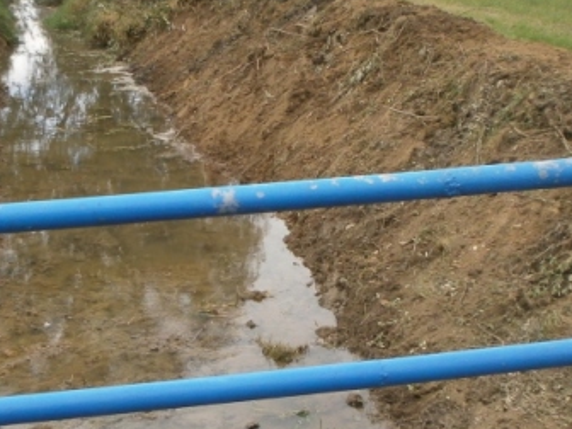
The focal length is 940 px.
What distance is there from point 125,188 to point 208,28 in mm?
6742

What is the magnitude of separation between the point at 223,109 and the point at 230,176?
229 cm

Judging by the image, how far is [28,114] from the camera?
16264mm

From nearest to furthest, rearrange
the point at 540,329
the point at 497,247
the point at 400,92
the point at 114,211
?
the point at 114,211, the point at 540,329, the point at 497,247, the point at 400,92

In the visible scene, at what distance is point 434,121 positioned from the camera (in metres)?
10.2

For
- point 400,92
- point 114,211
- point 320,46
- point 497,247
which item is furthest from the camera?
point 320,46

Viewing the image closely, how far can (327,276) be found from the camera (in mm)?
9339

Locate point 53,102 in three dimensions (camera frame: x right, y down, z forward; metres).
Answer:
(-4.34, -2.08, 17.20)

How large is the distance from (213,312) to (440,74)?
4.10m

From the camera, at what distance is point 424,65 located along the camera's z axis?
1127 cm

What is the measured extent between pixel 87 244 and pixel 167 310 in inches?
81.2

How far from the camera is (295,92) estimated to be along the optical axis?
1344 cm

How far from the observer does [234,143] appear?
45.2 ft

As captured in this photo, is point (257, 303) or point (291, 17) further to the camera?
point (291, 17)

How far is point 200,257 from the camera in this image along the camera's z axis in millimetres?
9816

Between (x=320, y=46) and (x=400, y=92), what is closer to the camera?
(x=400, y=92)

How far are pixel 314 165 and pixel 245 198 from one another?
983cm

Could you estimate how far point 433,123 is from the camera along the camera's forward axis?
10182 millimetres

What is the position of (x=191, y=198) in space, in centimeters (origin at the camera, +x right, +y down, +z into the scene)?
(-18, -3, 177)

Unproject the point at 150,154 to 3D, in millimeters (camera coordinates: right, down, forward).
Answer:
(-2034, -906, 13940)

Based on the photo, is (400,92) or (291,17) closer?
(400,92)

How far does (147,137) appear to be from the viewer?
588 inches

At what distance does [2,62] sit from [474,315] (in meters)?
15.6
